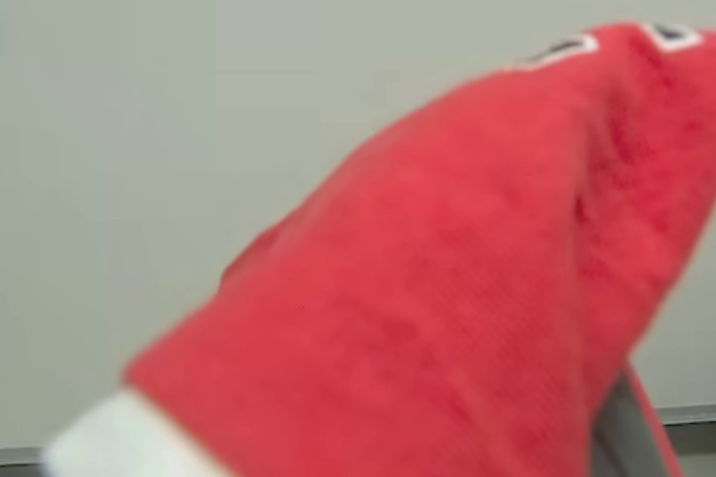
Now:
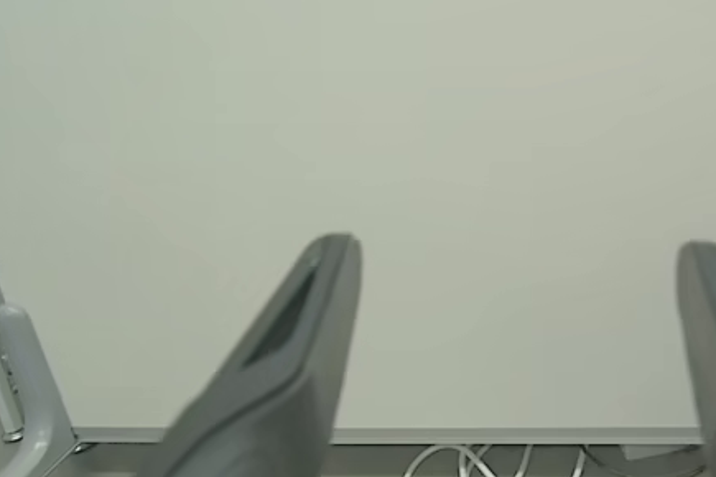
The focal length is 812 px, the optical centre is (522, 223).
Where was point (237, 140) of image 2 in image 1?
[53, 137]
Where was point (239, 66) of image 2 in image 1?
[49, 57]
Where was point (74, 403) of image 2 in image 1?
out of view
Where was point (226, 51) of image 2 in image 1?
[34, 41]
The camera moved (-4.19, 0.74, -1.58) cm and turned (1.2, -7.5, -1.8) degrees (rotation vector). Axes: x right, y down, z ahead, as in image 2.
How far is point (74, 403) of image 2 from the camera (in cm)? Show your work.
Same point in image 1: out of view, so can't triangulate
Depth ~ 94.9 cm
